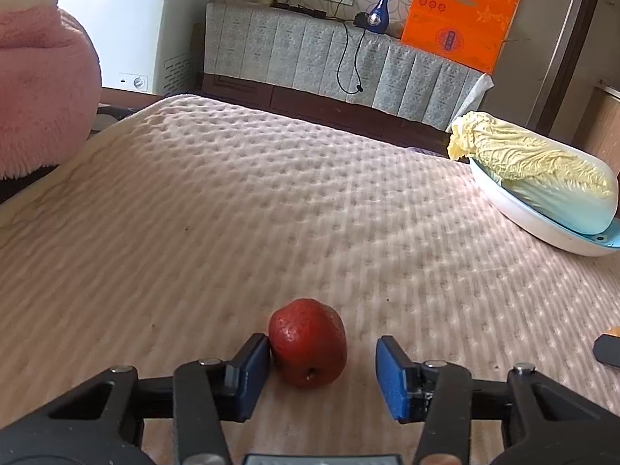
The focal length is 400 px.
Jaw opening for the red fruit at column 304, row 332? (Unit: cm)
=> about 2.9 cm
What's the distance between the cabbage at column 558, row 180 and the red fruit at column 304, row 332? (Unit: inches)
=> about 12.7 in
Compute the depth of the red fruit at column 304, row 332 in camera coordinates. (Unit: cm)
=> about 14.7 cm
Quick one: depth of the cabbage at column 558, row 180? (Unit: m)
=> about 0.340 m
